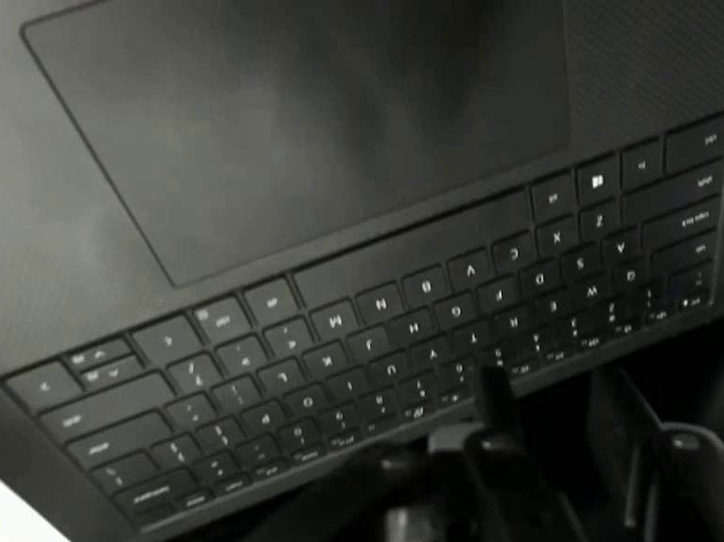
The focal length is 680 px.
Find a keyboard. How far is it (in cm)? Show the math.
Position in the image: (239, 389)
Edges: (66, 455), (720, 215)
Size in the image = sqrt((720 - 66)**2 + (455 - 215)**2) = 697 px
Physical size ~ 28.8 cm
Depth = focal length * physical size / size in the image = 680 * 28.8 / 697 = 28.1 cm
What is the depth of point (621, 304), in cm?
31.4
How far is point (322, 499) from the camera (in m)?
0.109
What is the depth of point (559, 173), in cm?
25.8
